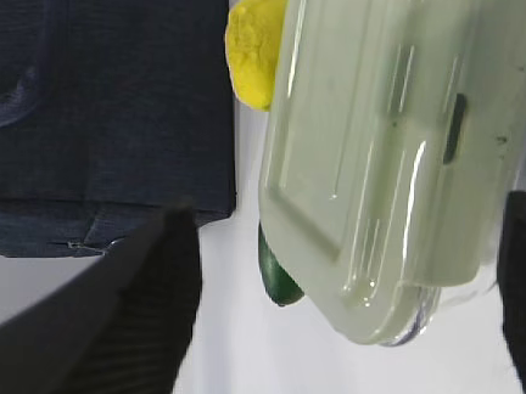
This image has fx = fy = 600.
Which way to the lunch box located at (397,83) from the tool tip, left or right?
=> right
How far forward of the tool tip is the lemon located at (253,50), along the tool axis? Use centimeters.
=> I'd say 18.9cm.
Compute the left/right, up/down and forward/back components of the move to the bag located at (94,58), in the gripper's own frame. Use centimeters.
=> In the end effector's own frame, reaching the bag located at (94,58) takes a move of 15.0cm left, 5.1cm down and 25.4cm forward.
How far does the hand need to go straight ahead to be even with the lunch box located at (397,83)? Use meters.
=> Something like 0.041m.
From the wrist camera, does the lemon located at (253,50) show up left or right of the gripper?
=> Easy: left.
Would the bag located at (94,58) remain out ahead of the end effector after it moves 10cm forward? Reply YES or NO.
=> YES
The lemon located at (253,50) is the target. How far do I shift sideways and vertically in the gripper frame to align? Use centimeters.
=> To line the gripper up with the lemon located at (253,50) in its own frame, it should move 4.3cm left and 2.4cm down.
